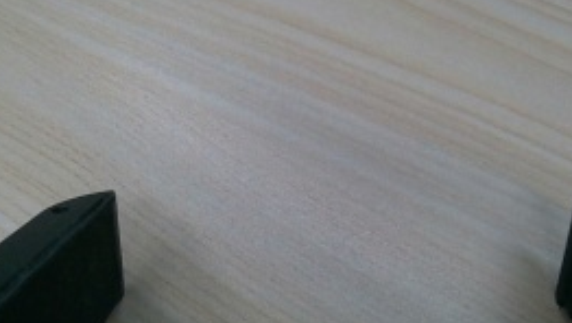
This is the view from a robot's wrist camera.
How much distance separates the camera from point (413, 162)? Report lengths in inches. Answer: Point (413, 162) sits about 4.4in away.
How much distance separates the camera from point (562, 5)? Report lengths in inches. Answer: Point (562, 5) sits about 5.4in away.
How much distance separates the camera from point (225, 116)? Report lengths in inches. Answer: Point (225, 116) sits about 4.7in away.
